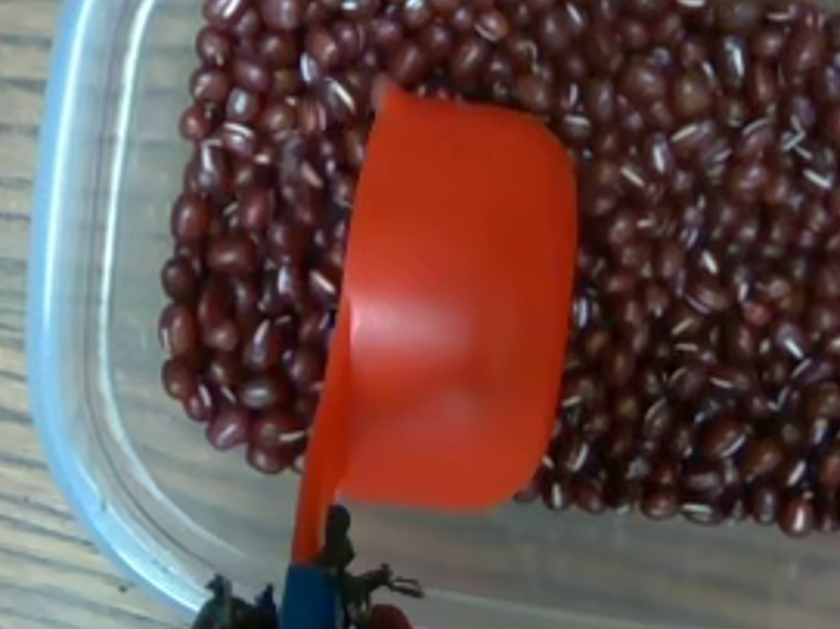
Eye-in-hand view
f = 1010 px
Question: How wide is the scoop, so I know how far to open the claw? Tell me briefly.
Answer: Roughly 31 mm.

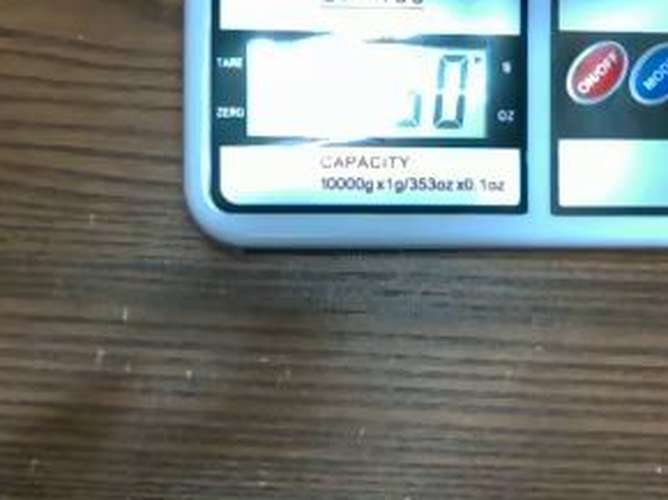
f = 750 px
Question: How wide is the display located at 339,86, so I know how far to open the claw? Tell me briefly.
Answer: Roughly 20 mm.

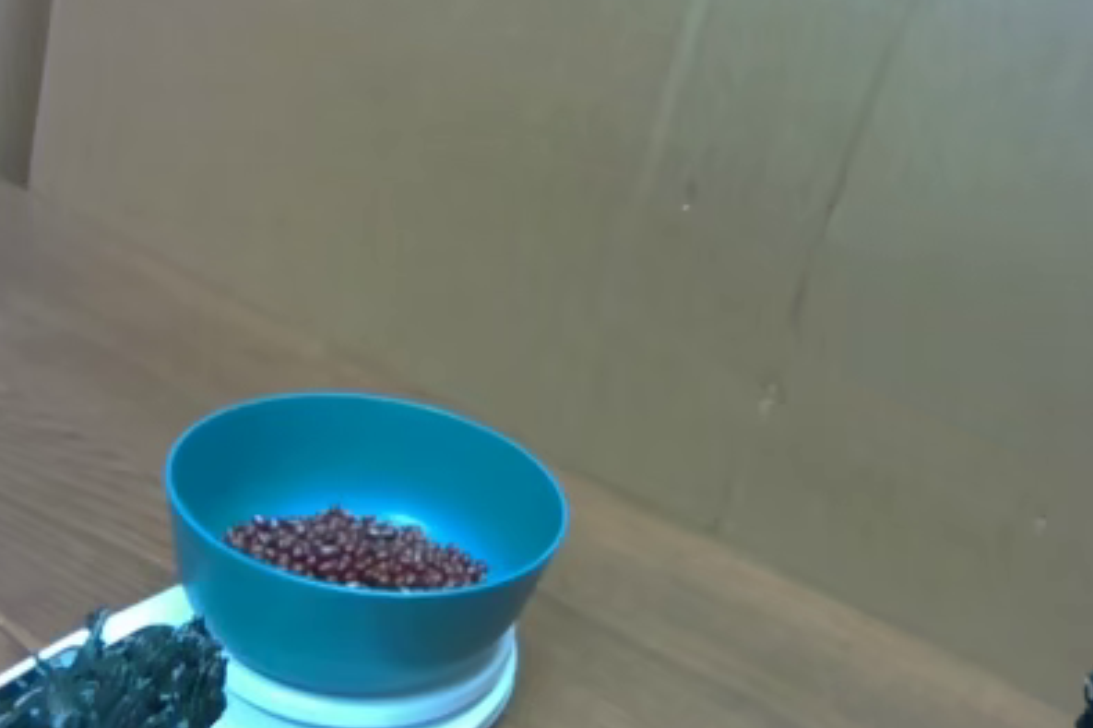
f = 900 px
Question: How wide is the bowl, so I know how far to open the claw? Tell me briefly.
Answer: Roughly 155 mm.

